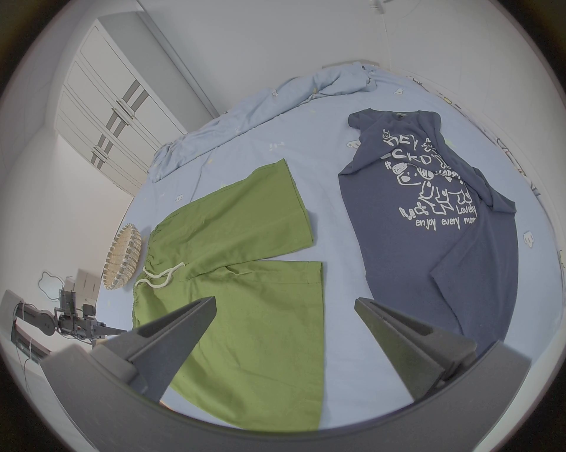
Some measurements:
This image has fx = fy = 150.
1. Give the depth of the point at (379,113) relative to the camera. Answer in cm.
about 31.6 centimetres
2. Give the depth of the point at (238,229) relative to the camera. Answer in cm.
about 29.8 centimetres
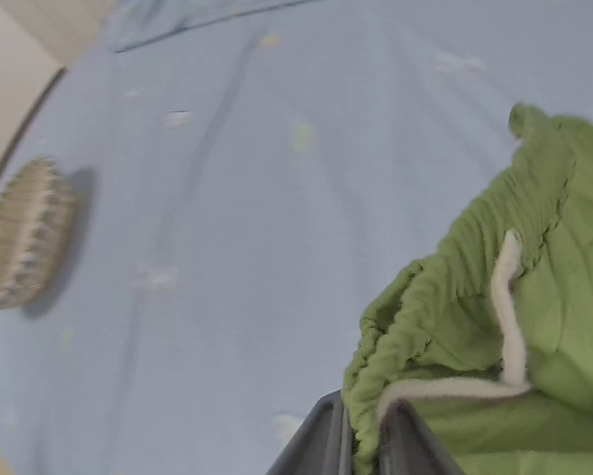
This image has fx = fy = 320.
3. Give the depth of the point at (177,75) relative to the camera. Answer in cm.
about 54.2 centimetres
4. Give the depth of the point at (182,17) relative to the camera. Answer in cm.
about 62.2 centimetres
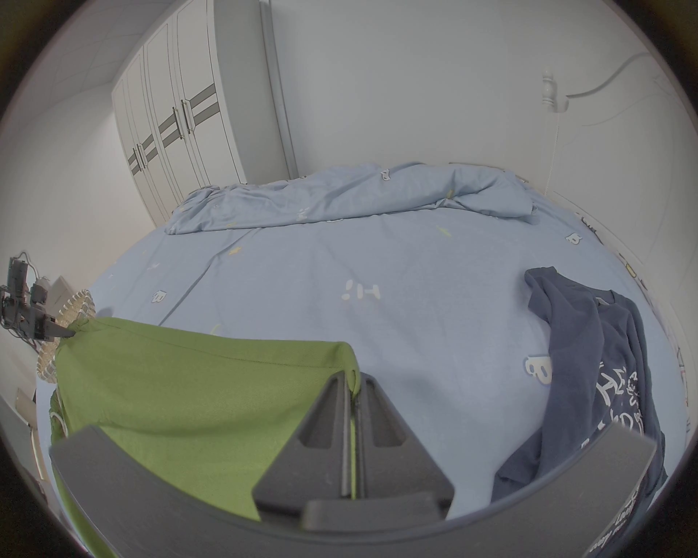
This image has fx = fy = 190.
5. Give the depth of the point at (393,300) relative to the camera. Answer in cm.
about 22.0 centimetres
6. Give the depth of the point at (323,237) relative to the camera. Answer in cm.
about 36.0 centimetres
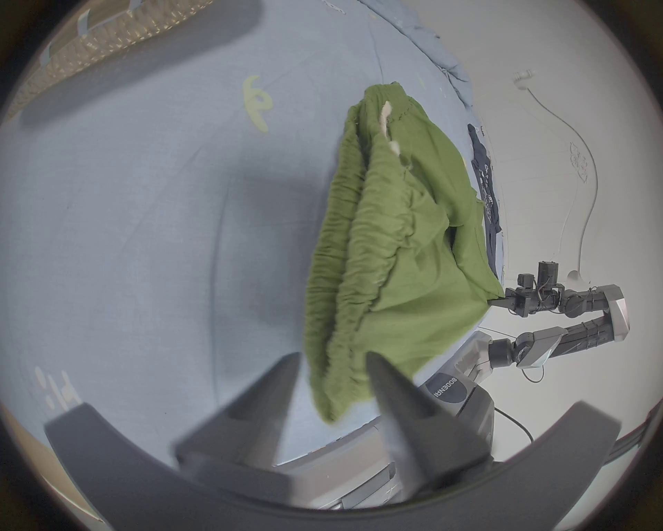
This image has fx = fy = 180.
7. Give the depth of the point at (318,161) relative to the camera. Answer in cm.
about 11.9 centimetres
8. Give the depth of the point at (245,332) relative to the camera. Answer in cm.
about 9.2 centimetres
